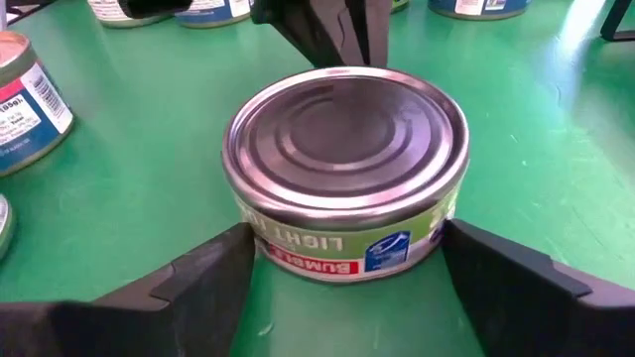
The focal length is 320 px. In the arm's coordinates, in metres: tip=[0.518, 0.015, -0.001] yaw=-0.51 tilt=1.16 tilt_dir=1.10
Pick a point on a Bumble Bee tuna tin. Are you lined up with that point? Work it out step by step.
Bumble Bee tuna tin: at (347, 169)
Going straight down, the gripper lands at: (353, 234)
Offset right in the image ≈ 0.000 m
Offset up in the image ≈ 0.004 m
Image right, in the arm's axes = (cos(yaw), sin(yaw)) = (cos(-0.51), sin(-0.51)) = (0.873, -0.488)
Image up, in the arm's axes = (-sin(yaw), cos(yaw)) = (0.488, 0.873)
Move = offset right · image right + offset up · image up = 0.000 · (0.873, -0.488) + 0.004 · (0.488, 0.873) = (0.002, 0.003) m
New position = tip + move = (0.518, 0.015) + (0.002, 0.003) = (0.520, 0.018) m
Distance to move = √(0.002² + 0.003²) = 0.004 m
Lined up (within 0.02 m)? 0.004 < 0.02, so yes
